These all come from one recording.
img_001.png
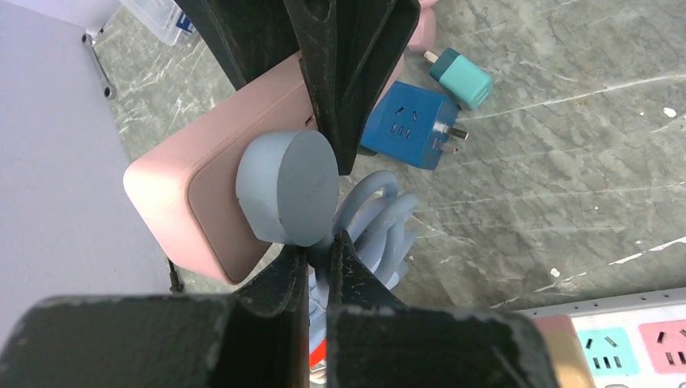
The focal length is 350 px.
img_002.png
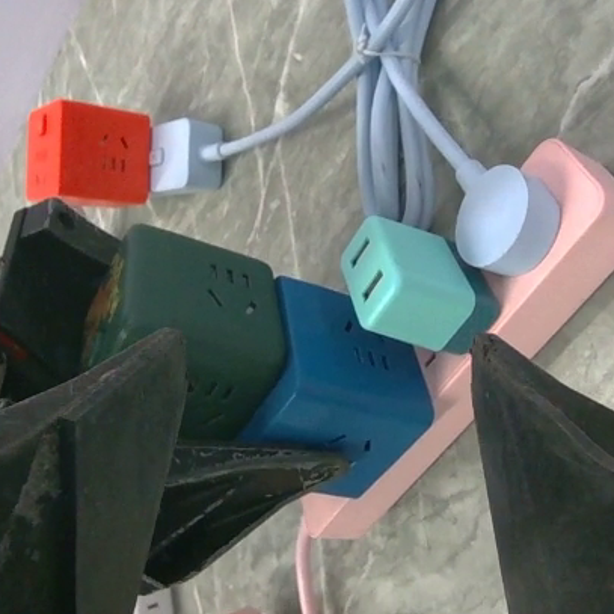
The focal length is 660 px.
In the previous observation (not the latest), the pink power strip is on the left.
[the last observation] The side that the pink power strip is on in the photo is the right.
